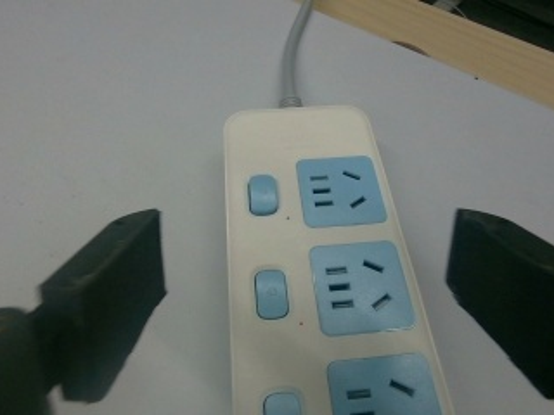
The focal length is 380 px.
### Need depth of the blue switch at [272, 300] from the camera.
A. 281 millimeters B. 135 millimeters
B. 135 millimeters

### Do you know how wide the blue switch at [272, 300] is?
11 millimeters

### Could you tell me how long the blue switch at [272, 300] is in the real world?
17 millimeters

